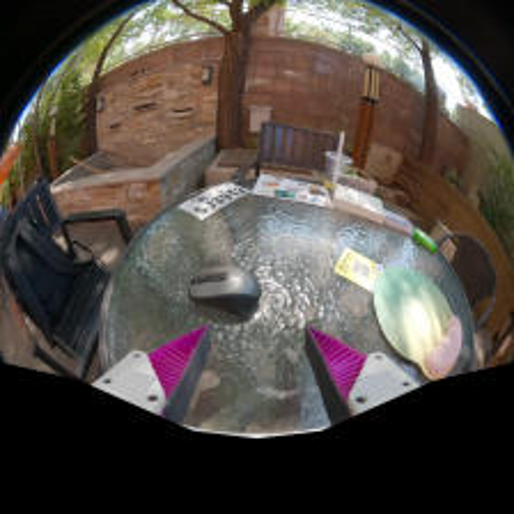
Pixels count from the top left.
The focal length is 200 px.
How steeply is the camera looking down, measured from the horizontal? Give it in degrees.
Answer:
43
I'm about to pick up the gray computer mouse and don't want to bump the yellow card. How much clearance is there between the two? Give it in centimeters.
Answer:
14.8
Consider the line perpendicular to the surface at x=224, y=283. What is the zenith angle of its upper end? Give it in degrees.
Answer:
17
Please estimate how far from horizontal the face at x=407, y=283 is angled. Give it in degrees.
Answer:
1
